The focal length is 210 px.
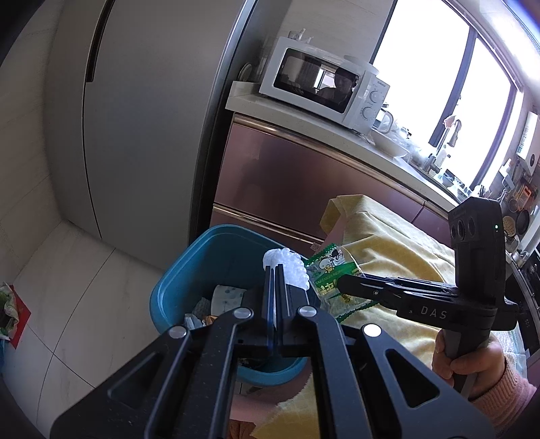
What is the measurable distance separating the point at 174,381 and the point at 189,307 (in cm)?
30.7

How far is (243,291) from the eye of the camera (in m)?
0.352

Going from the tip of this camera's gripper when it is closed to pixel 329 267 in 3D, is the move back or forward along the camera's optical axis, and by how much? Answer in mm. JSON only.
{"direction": "forward", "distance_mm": 57}

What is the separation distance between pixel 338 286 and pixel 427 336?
174 millimetres

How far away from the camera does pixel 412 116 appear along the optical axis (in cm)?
98.6

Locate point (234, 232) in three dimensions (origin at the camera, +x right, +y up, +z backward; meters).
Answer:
(-0.058, -0.022, -0.314)

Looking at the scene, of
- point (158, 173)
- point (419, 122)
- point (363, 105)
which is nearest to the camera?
point (158, 173)

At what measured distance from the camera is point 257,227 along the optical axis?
746 millimetres

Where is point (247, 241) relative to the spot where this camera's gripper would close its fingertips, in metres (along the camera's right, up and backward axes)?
(-0.037, 0.000, -0.189)

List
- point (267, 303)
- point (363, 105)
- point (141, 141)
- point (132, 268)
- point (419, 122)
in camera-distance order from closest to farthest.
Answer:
point (267, 303) → point (141, 141) → point (363, 105) → point (132, 268) → point (419, 122)

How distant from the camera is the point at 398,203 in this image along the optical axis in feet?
2.050

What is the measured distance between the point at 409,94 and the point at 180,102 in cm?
128.4

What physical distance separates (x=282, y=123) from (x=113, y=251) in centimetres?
99.5

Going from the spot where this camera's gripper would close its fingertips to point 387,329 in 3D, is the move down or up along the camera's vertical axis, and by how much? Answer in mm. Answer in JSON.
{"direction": "down", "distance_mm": 89}

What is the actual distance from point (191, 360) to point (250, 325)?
0.028 metres

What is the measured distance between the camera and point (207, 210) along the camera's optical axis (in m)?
0.755

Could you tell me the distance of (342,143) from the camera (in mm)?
541

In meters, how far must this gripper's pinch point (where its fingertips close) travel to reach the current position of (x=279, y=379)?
0.126

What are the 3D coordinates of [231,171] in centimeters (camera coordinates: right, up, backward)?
(-12.6, 14.8, -63.5)

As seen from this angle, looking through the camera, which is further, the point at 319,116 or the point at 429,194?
the point at 319,116

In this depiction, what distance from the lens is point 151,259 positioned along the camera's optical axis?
81.0 centimetres

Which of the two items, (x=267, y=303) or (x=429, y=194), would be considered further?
(x=429, y=194)

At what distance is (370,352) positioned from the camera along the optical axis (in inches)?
2.12

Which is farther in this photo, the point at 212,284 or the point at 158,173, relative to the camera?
the point at 158,173

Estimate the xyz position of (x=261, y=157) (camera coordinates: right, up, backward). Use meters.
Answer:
(-0.032, 0.179, -0.598)

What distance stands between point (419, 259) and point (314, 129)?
41.8 cm

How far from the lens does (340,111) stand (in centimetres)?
65.3
